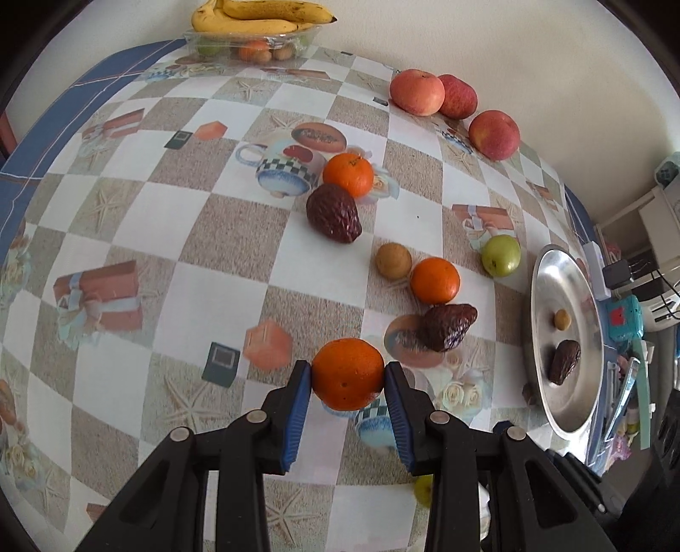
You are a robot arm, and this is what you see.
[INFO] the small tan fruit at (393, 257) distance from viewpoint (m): 0.173
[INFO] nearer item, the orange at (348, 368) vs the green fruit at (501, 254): orange
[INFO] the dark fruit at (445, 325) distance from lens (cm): 16.3
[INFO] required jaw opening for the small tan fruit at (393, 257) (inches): 1.0
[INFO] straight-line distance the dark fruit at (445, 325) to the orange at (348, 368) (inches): 3.3
